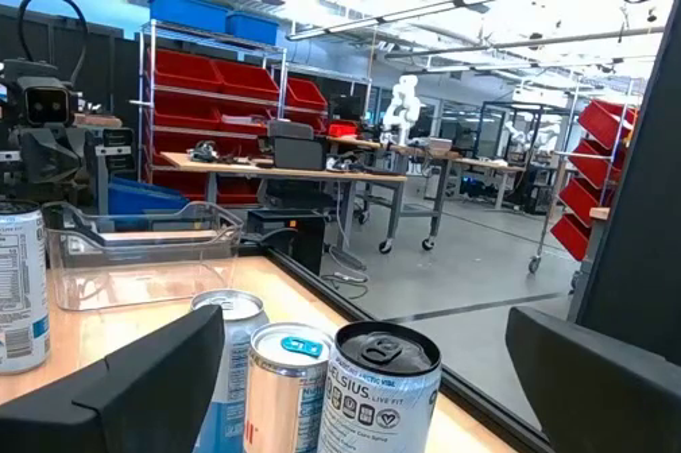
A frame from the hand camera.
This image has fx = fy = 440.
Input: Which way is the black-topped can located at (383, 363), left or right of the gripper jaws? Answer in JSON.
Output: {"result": "right"}
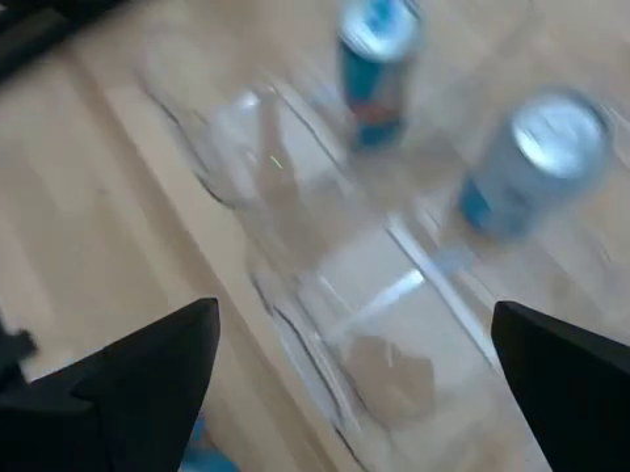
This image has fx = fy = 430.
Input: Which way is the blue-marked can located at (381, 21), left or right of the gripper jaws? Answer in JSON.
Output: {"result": "right"}
